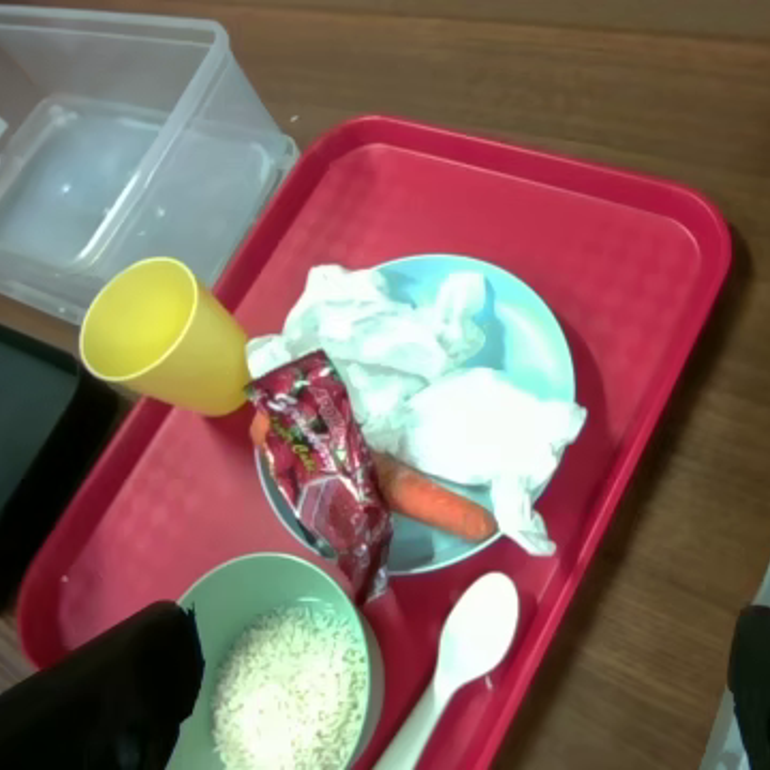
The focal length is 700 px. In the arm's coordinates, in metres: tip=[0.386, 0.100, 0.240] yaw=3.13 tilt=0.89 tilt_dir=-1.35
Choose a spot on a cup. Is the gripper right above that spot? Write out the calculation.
Cup: pixel (182, 360)
Where the gripper would land: (608, 681)
Gap right in the picture ≈ -0.206 m
Gap up in the picture ≈ 0.156 m
Picture right, in the arm's axes = (cos(yaw), sin(yaw)) = (cos(3.13), sin(3.13)) = (-1.000, 0.012)
Picture up, in the arm's axes = (-sin(yaw), cos(yaw)) = (-0.012, -1.000)
Move = gap right × picture right + gap up × picture up = -0.206 × (-1.000, 0.012) + 0.156 × (-0.012, -1.000) = (0.204, -0.158) m
Goal = tip + move = (0.386, 0.100) + (0.204, -0.158) = (0.590, -0.058) m
Distance to move = √(0.204² + (-0.158)²) = 0.258 m
Lined up (within 0.02 m)? 0.258 ≥ 0.02, so no
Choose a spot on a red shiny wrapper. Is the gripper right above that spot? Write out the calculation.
Red shiny wrapper: pixel (317, 450)
Where the gripper would land: (608, 681)
Gap right in the picture ≈ -0.132 m
Gap up in the picture ≈ 0.106 m
Picture right, in the arm's axes = (cos(yaw), sin(yaw)) = (cos(3.13), sin(3.13)) = (-1.000, 0.012)
Picture up, in the arm's axes = (-sin(yaw), cos(yaw)) = (-0.012, -1.000)
Move = gap right × picture right + gap up × picture up = -0.132 × (-1.000, 0.012) + 0.106 × (-0.012, -1.000) = (0.131, -0.108) m
Goal = tip + move = (0.386, 0.100) + (0.131, -0.108) = (0.517, -0.008) m
Distance to move = √(0.131² + (-0.108)²) = 0.170 m
Lined up (within 0.02 m)? 0.170 ≥ 0.02, so no
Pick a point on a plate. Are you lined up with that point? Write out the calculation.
Plate: pixel (525, 351)
Where the gripper would land: (608, 681)
Gap right in the picture ≈ -0.031 m
Gap up in the picture ≈ 0.168 m
Picture right, in the arm's axes = (cos(yaw), sin(yaw)) = (cos(3.13), sin(3.13)) = (-1.000, 0.012)
Picture up, in the arm's axes = (-sin(yaw), cos(yaw)) = (-0.012, -1.000)
Move = gap right × picture right + gap up × picture up = -0.031 × (-1.000, 0.012) + 0.168 × (-0.012, -1.000) = (0.029, -0.168) m
Goal = tip + move = (0.386, 0.100) + (0.029, -0.168) = (0.415, -0.068) m
Distance to move = √(0.029² + (-0.168)²) = 0.170 m
Lined up (within 0.02 m)? 0.170 ≥ 0.02, so no
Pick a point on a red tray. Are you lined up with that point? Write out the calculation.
Red tray: pixel (403, 189)
Where the gripper would land: (608, 681)
Gap right in the picture ≈ -0.112 m
Gap up in the picture ≈ 0.305 m
Picture right, in the arm's axes = (cos(yaw), sin(yaw)) = (cos(3.13), sin(3.13)) = (-1.000, 0.012)
Picture up, in the arm's axes = (-sin(yaw), cos(yaw)) = (-0.012, -1.000)
Move = gap right × picture right + gap up × picture up = -0.112 × (-1.000, 0.012) + 0.305 × (-0.012, -1.000) = (0.108, -0.306) m
Goal = tip + move = (0.386, 0.100) + (0.108, -0.306) = (0.494, -0.206) m
Distance to move = √(0.108² + (-0.306)²) = 0.324 m
Lined up (within 0.02 m)? 0.324 ≥ 0.02, so no
